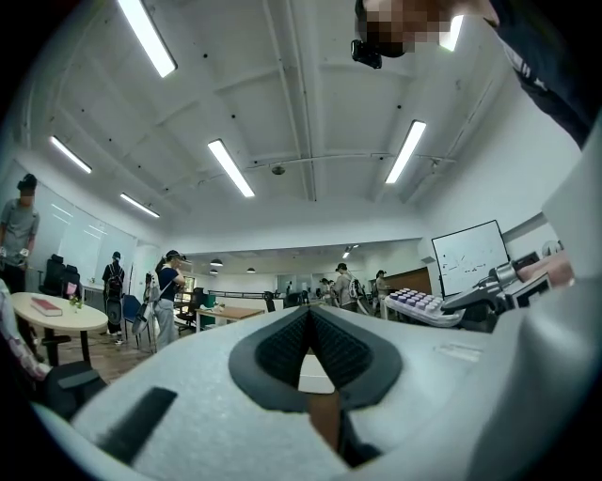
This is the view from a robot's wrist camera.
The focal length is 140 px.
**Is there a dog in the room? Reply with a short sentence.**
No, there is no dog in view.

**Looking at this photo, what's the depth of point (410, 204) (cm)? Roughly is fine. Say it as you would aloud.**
three hundred thirty-six centimetres

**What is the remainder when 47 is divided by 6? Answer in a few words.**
The remainder is 5.

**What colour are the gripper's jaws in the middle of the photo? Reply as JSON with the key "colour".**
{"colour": "black"}

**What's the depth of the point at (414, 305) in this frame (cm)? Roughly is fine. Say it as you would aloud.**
twenty-two centimetres

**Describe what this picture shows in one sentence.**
A fisheye view past a pair of dark gripper jaws shows a large, bright room with tables, a whiteboard and several people standing around.

